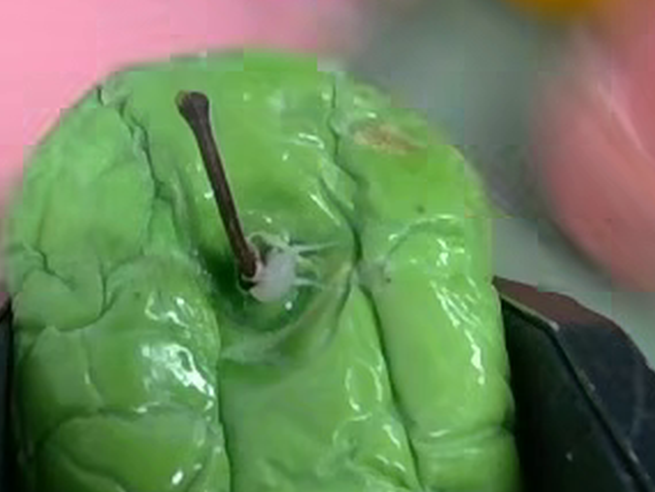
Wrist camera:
(1) Can you tell if point [405, 421] is closer to the camera than point [630, 221]?
Solution: yep
(2) Between point [488, 325] and point [596, 369], how far is it?
Solution: Approximately 1.0 cm.
(3) please estimate depth for point [270, 431]
Solution: Around 7.4 cm.
(4) Okay, point [575, 267] versus point [97, 242]: which one's closer to the camera?
Solution: Should be point [97, 242].
(5) depth of point [488, 325]
Solution: Approximately 8.3 cm.
(6) What depth does the camera see point [596, 369] at?
Solution: 7.8 cm or so.
